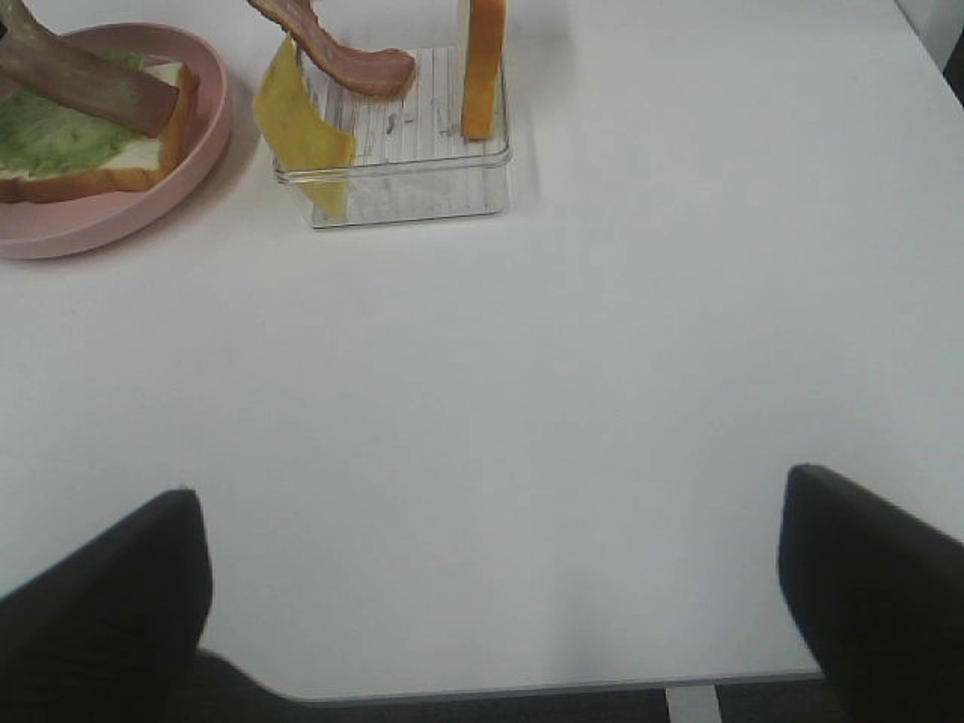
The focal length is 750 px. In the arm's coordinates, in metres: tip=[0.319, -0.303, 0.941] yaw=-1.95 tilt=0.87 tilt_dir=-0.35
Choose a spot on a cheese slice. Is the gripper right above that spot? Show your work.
Cheese slice: at (487, 61)
Spot straight below the gripper: (483, 662)
Error right in the picture ≈ 0.004 m
Error up in the picture ≈ 0.318 m
Picture right, in the arm's axes = (cos(yaw), sin(yaw)) = (cos(-1.95), sin(-1.95)) = (-0.370, -0.929)
Picture up, in the arm's axes = (-sin(yaw), cos(yaw)) = (0.929, -0.370)
Move = error right · picture right + error up · picture up = 0.004 · (-0.370, -0.929) + 0.318 · (0.929, -0.370) = (0.294, -0.121) m
Target = tip + move = (0.319, -0.303) + (0.294, -0.121) = (0.613, -0.424) m
Distance to move = √(0.294² + (-0.121)²) = 0.318 m
Lined up (within 0.02 m)? 0.318 ≥ 0.02, so no
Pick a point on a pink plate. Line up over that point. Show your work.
Pink plate: at (35, 229)
Spot straight below the gripper: (483, 662)
Error right in the picture ≈ -0.272 m
Error up in the picture ≈ 0.248 m
Picture right, in the arm's axes = (cos(yaw), sin(yaw)) = (cos(-1.95), sin(-1.95)) = (-0.370, -0.929)
Picture up, in the arm's axes = (-sin(yaw), cos(yaw)) = (0.929, -0.370)
Move = error right · picture right + error up · picture up = -0.272 · (-0.370, -0.929) + 0.248 · (0.929, -0.370) = (0.331, 0.161) m
Target = tip + move = (0.319, -0.303) + (0.331, 0.161) = (0.650, -0.142) m
Distance to move = √(0.331² + 0.161²) = 0.368 m
Lined up before moving (within 0.02 m)? 0.368 ≥ 0.02, so no
